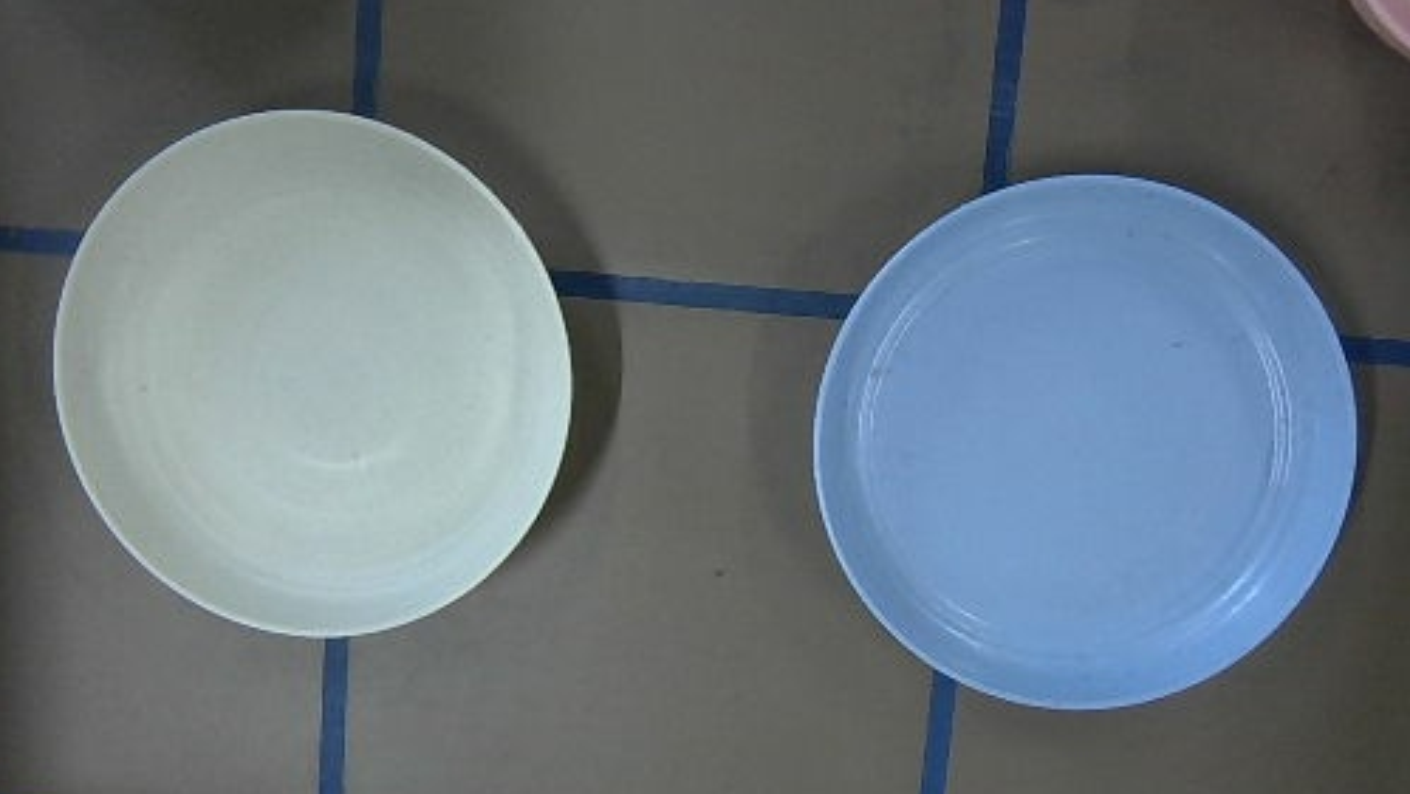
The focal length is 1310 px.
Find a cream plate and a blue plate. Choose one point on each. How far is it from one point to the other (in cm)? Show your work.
Cream plate: pixel (315, 368), depth ≈ 51.3 cm
Blue plate: pixel (1083, 433), depth ≈ 50.9 cm
Offset in the image plane ≈ 30.2 cm
Depth offset = 51.3 − 50.9 = 0.4 cm
Straight-line distance = √(offset in the image plane² + depth offset²) = √(30.2² + 0.4²) = 30.2 cm
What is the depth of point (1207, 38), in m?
0.49
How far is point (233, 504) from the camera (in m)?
0.52
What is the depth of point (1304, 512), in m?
0.50
